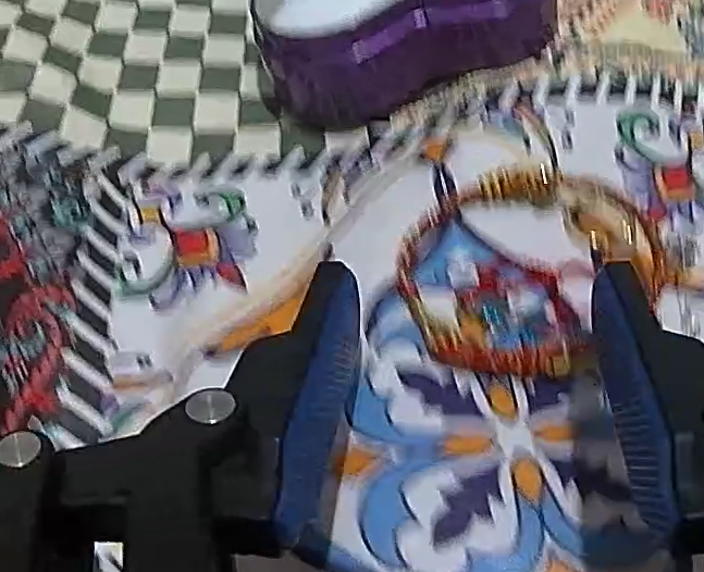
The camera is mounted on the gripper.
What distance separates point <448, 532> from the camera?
~114mm
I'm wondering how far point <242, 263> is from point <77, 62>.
~104mm
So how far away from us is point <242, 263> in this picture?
~175mm
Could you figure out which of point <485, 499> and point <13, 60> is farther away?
point <13, 60>
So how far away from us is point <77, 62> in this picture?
~213mm
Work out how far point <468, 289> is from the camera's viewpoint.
~152mm
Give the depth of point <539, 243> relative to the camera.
~160mm
